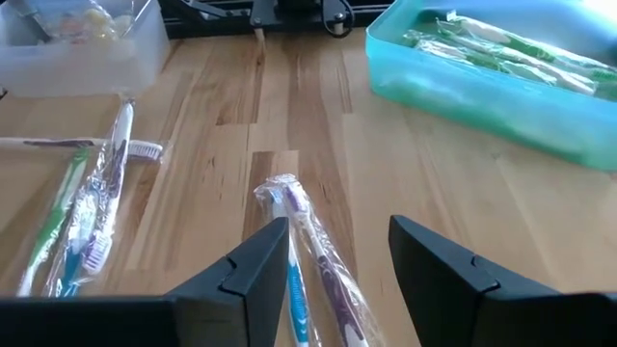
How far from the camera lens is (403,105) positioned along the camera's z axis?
0.331 metres

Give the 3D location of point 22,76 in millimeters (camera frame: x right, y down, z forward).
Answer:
(-328, -109, 347)

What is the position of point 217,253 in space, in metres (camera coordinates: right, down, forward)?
(-0.075, 0.061, 0.240)

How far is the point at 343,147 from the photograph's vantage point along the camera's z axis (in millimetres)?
299

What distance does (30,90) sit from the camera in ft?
1.187

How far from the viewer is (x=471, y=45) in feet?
1.178

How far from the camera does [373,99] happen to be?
0.339m

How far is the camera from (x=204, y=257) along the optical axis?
0.781ft

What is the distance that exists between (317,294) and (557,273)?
0.169 meters

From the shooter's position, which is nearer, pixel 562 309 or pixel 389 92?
pixel 562 309

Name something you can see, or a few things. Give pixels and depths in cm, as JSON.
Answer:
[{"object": "table", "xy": [405, 194], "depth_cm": 26.4}]

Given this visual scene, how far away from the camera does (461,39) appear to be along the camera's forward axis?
14.51 inches

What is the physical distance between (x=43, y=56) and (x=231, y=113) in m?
0.205

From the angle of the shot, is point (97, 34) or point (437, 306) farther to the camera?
point (97, 34)

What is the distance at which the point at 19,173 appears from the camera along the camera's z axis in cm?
29.7

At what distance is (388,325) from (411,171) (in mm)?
132

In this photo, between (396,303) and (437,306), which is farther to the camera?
(396,303)

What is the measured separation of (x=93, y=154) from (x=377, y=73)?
296mm
